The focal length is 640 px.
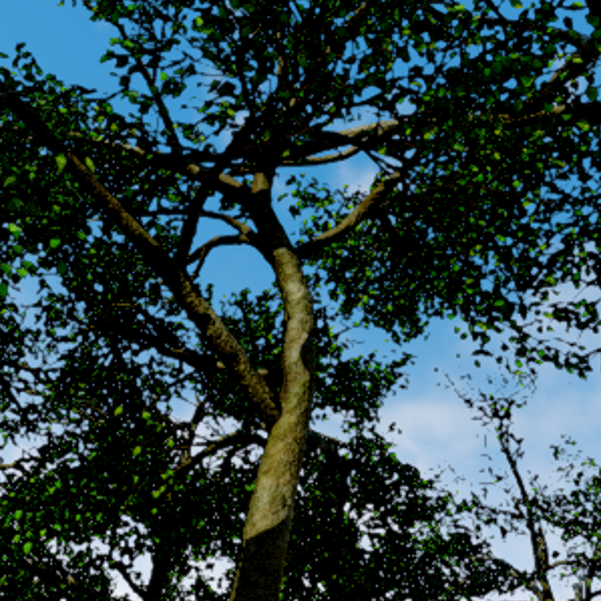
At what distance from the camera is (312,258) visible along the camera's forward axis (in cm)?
3160

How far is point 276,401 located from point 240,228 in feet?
16.6

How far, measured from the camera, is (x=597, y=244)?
45.2 feet

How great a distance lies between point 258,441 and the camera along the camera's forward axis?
10.7m

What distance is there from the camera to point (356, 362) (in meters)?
17.4

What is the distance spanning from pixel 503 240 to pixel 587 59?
803cm

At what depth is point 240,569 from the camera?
7.74 metres

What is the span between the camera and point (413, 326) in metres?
16.3

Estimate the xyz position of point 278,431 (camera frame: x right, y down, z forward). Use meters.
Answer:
(-0.35, 1.85, 9.11)

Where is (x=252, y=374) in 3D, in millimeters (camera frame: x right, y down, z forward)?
(-744, 1090, 9451)

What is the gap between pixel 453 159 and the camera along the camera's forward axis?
1337 centimetres

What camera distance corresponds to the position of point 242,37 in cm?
808

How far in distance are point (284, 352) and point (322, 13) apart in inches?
199

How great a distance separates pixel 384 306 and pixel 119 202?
7.15 metres

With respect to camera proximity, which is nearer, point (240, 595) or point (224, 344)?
point (240, 595)

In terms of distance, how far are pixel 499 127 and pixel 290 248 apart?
183 inches

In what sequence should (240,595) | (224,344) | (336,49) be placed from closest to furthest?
(240,595) < (336,49) < (224,344)

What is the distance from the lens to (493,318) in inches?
492

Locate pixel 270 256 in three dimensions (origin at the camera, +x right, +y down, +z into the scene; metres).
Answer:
(-0.58, -0.80, 11.55)

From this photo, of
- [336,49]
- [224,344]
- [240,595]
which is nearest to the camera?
[240,595]

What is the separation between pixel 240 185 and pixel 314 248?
2.14 m
